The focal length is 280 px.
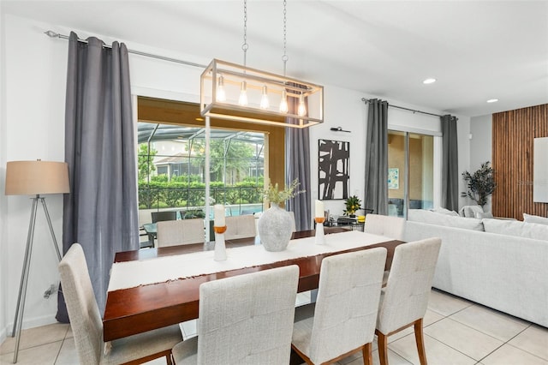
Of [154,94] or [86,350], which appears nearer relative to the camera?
[86,350]

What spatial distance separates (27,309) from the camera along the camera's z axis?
101 inches

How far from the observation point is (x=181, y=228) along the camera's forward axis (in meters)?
2.50

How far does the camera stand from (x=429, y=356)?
209cm

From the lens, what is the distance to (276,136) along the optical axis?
4.29 meters

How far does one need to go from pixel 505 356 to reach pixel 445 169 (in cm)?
443

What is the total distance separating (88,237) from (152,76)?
1778 mm

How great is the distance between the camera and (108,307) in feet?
4.12

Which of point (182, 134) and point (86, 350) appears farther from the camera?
point (182, 134)

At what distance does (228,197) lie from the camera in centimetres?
490

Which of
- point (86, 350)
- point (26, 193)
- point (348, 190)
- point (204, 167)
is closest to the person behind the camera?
point (86, 350)

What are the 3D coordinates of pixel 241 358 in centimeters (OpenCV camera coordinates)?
(-14, 75, 119)

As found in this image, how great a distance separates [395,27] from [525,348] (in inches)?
114

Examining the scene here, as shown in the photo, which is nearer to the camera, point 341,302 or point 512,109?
point 341,302

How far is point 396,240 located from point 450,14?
201 cm

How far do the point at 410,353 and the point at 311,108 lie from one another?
3286mm

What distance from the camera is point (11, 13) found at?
2.46m

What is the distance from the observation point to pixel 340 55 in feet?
10.6

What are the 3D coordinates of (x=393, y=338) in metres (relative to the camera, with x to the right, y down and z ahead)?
(1.01, 1.31, 2.36)

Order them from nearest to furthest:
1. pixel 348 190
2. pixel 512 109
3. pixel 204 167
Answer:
pixel 204 167 < pixel 348 190 < pixel 512 109

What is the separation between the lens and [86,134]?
260cm

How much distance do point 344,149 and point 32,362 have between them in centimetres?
423

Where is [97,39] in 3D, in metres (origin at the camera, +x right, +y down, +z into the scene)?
(-1.67, -1.35, 2.65)
